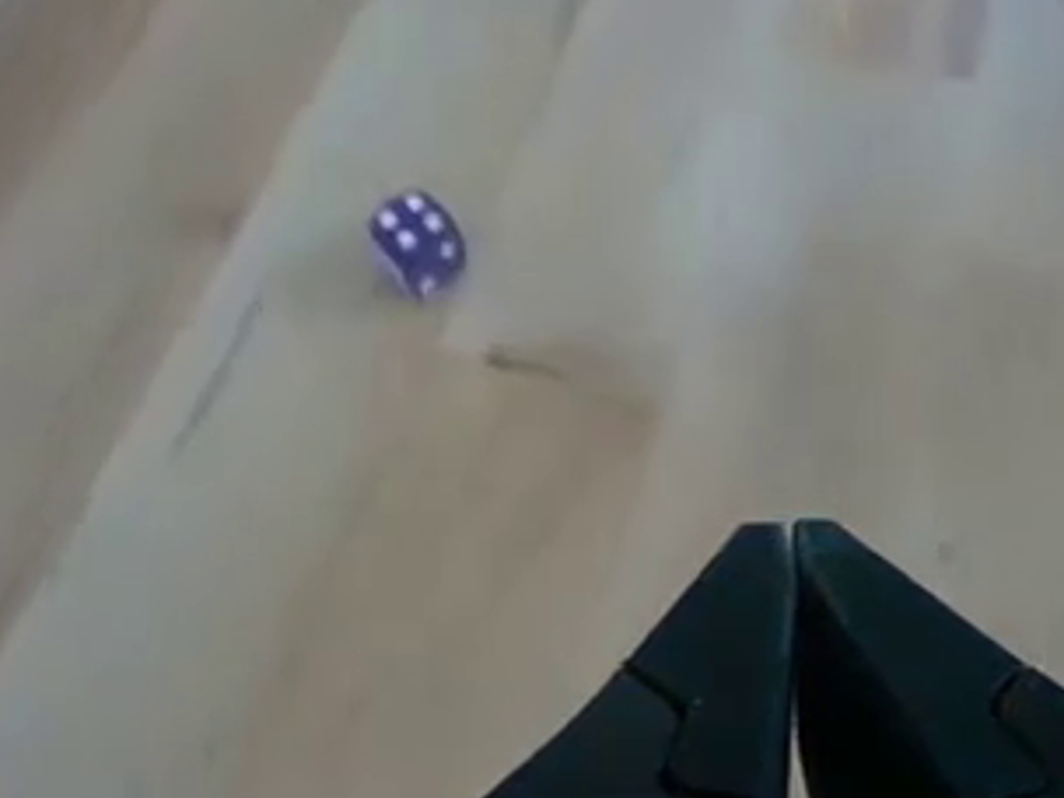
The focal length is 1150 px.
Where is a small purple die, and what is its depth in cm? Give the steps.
Pixel: (414, 229)
Opposite edges: (381, 206), (453, 278)
Size in the image = sqrt((453 - 381)^2 + (278 - 206)^2) = 102 px
Real size: about 1.8 cm
Distance from the camera = focal length * real size / size in the image = 1150 * 1.8 / 102 = 20.3 cm
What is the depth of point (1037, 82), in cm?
24.6
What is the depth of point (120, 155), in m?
0.228
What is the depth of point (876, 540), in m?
0.193
